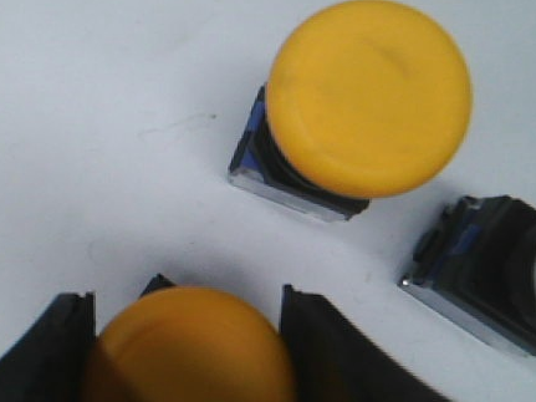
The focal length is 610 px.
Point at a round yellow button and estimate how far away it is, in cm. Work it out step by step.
Location: (371, 86)
Edge pixels: (266, 98), (470, 98)
Apparent span = 470 − 266 = 204 px
Physical span ≈ 3.8 cm
Distance = focal length × physical span ÷ apparent span = 610 × 3.8 ÷ 204 = 11.4 cm
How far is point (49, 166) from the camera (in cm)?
18.7
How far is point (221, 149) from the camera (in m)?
0.19
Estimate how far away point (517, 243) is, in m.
0.14
